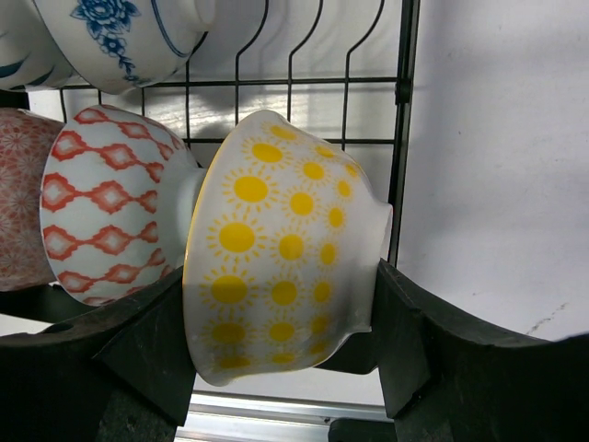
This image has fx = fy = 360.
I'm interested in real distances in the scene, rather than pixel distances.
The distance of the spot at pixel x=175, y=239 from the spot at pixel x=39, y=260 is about 8.6 cm.
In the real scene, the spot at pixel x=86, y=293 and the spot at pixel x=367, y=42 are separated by 21.8 cm, point to point.
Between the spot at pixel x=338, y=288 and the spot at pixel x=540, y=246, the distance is 17.8 cm.
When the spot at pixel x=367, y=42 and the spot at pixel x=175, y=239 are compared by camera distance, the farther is the spot at pixel x=367, y=42.
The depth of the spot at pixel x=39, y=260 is 20.5 cm.
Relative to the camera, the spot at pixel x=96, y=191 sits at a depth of 16.4 cm.
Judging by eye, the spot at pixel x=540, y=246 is 23.1 cm from the camera.
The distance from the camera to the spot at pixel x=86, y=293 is 18.3 cm.
